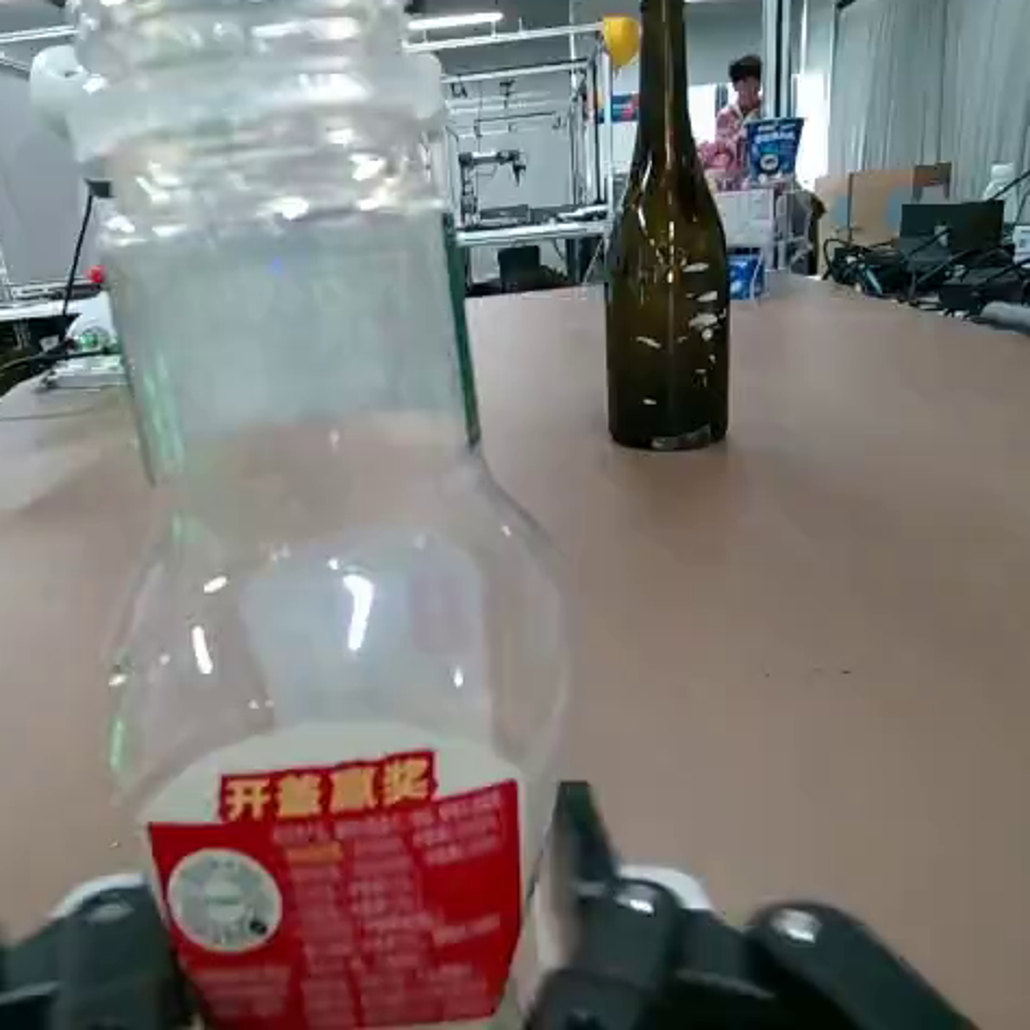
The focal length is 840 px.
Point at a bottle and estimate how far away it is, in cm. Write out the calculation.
Pixel: (668, 268)
Edges: (618, 219), (718, 219)
Span in the image = 718 - 618 = 100 px
True span ~ 6.6 cm
Depth = focal length * true span / span in the image = 840 * 6.6 / 100 = 55.4 cm
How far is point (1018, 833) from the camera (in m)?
0.23
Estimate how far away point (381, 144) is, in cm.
8.4
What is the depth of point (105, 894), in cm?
10.8
